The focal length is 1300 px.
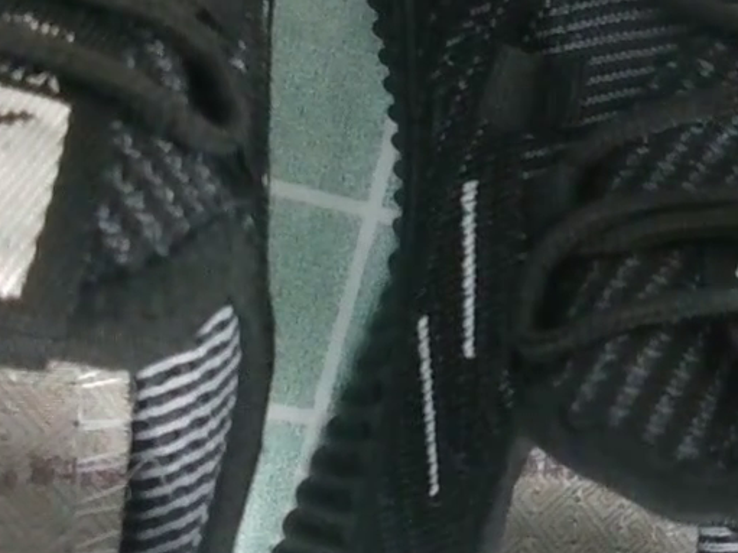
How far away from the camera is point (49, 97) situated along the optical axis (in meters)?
0.128

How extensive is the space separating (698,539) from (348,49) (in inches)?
4.60

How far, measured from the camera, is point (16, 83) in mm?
128

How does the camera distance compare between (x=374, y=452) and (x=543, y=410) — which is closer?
(x=543, y=410)

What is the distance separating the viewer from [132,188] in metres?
0.128

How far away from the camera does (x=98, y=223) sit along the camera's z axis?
12.2 centimetres

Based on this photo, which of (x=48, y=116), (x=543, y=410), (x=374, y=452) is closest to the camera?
(x=48, y=116)

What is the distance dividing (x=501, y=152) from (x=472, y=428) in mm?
41

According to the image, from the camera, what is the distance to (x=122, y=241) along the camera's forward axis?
12.3 cm

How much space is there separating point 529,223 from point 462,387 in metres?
0.026

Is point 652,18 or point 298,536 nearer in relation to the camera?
point 652,18

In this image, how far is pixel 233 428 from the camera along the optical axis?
0.550 feet

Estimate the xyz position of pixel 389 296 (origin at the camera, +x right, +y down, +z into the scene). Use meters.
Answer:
(0.004, 0.004, 0.252)

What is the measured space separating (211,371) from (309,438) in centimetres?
9.0

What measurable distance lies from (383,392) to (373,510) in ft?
0.069

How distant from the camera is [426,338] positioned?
0.657 feet

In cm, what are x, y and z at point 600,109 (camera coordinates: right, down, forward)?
(3.3, -2.4, 18.3)

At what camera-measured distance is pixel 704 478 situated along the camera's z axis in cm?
14.5

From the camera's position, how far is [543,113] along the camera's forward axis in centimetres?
18.8

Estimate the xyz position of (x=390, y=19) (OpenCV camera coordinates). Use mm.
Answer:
(4, -45, 234)

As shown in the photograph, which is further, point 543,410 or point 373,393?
point 373,393

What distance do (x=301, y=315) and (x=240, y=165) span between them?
0.104 m

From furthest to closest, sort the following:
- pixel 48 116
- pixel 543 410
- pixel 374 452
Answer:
1. pixel 374 452
2. pixel 543 410
3. pixel 48 116
